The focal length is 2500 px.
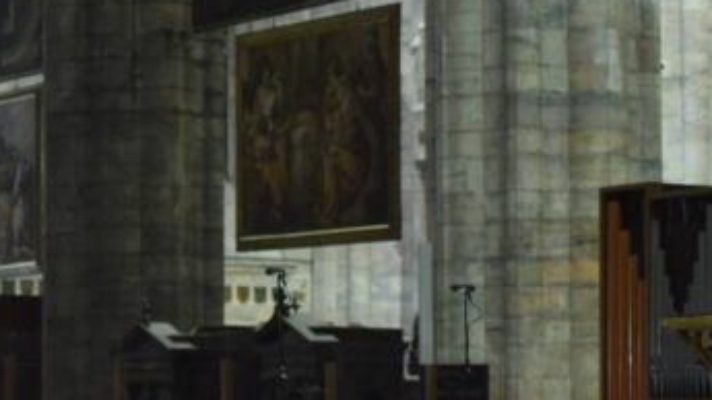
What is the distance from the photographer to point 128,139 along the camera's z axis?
26.1 m

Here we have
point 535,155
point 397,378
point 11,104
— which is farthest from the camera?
point 11,104

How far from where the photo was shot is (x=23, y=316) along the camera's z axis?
31096mm

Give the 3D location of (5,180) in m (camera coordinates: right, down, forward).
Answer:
(-4.46, -0.25, 31.73)

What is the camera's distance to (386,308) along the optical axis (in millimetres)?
38392

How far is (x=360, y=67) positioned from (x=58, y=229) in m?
3.82

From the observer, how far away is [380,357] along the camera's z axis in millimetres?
25514

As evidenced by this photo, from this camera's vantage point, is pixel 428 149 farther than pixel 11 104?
No

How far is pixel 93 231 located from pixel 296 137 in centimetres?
234

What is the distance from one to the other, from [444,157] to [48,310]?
6.10m

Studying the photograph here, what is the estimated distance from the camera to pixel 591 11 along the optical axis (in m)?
22.1

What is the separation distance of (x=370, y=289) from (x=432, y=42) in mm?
15715

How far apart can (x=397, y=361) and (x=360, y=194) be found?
1836 millimetres

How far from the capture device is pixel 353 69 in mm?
25174

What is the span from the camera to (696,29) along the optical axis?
93.9 ft

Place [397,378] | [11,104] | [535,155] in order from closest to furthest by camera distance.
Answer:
[535,155] < [397,378] < [11,104]

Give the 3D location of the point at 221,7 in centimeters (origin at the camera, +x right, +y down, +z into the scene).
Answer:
(-139, -200, 2597)

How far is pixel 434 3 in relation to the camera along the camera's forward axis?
74.6 ft

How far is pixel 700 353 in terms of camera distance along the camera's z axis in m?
10.1

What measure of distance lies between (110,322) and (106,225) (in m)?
1.01

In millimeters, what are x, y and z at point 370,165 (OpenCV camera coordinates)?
(143, -338, 24894)

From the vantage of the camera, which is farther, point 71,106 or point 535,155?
point 71,106
